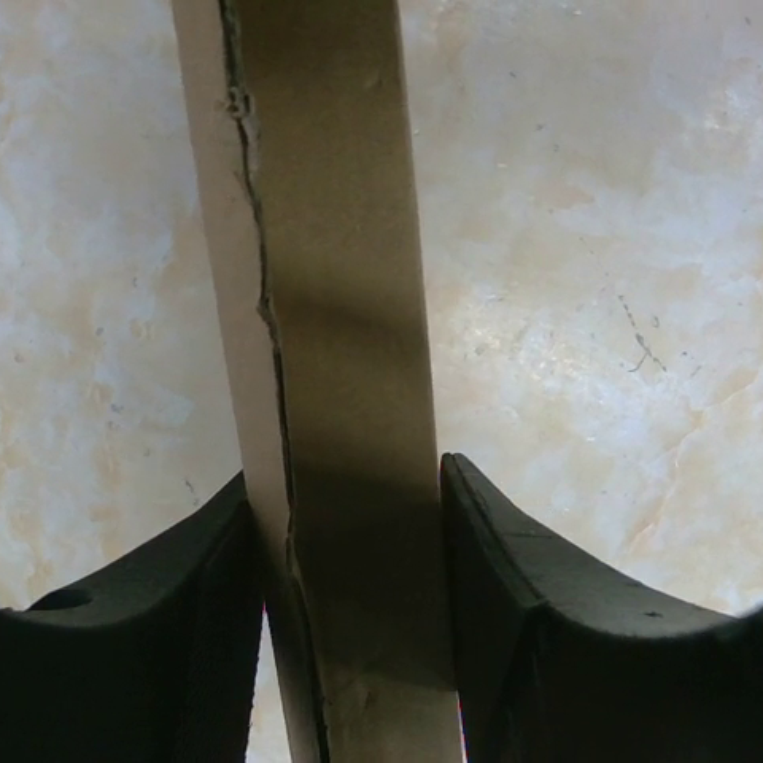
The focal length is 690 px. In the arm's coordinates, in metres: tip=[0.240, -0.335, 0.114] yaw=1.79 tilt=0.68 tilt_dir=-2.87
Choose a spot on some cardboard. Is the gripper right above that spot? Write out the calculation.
Cardboard: pixel (290, 64)
Where the gripper would land: (359, 470)
Gap right in the image ≈ -0.008 m
Gap up in the image ≈ 0.073 m
Image right, in the arm's axes = (cos(yaw), sin(yaw)) = (cos(1.79), sin(1.79)) = (-0.217, 0.976)
Image up, in the arm's axes = (-sin(yaw), cos(yaw)) = (-0.976, -0.217)
Move = gap right * image right + gap up * image up = -0.008 * (-0.217, 0.976) + 0.073 * (-0.976, -0.217) = (-0.070, -0.024) m
Target = tip + move = (0.240, -0.335) + (-0.070, -0.024) = (0.170, -0.359) m
Length of the move = sqrt((-0.070)^2 + (-0.024)^2) = 0.074 m
Lined up (within 0.02 m)? 0.074 >= 0.02, so no
